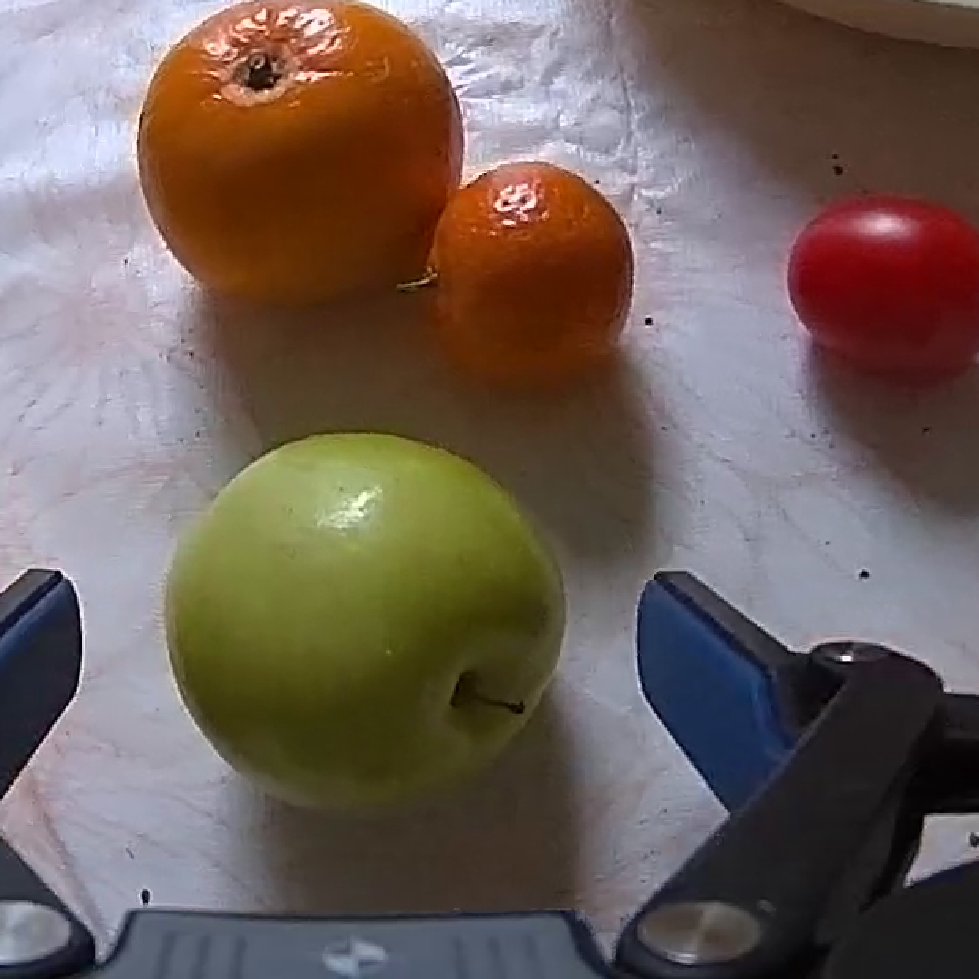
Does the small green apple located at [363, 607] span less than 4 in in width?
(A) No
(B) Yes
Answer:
B
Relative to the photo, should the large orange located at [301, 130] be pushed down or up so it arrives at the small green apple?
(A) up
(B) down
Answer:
B
